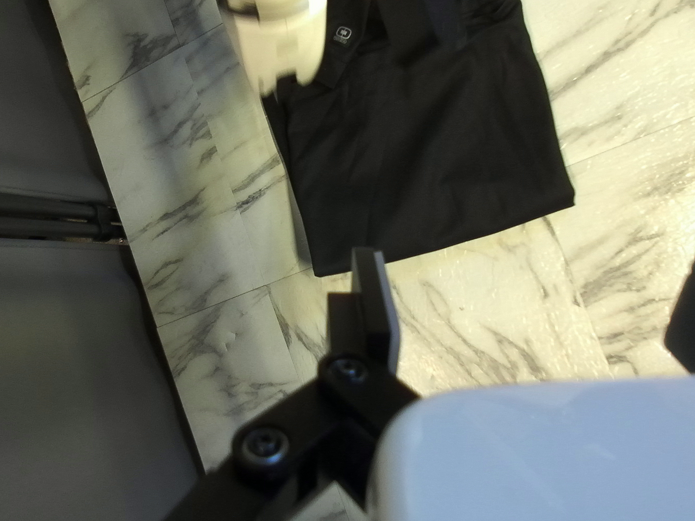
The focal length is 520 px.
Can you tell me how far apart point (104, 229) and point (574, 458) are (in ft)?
2.141

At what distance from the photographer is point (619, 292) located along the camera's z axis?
0.519 meters

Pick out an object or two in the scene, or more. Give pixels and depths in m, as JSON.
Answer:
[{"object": "shirt", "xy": [432, 160], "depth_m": 0.538}]

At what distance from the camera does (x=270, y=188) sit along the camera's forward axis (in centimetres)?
60.1

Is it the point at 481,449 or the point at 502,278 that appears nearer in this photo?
the point at 481,449

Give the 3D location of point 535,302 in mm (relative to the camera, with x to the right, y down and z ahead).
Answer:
(188, 42, 537)

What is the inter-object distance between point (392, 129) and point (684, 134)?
0.268 metres

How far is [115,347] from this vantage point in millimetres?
580

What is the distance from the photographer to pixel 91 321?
1.845 ft

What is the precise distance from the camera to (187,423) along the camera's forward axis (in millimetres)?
628

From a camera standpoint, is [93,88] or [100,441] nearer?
[100,441]

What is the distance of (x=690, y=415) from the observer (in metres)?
0.075

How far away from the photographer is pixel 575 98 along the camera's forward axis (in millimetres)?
529

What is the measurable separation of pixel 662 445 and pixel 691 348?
0.298 ft

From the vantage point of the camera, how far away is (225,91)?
61.3 cm

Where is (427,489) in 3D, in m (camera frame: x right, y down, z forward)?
(0.010, 0.028, 0.065)

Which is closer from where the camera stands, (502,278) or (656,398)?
(656,398)

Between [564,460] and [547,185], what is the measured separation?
1.618ft
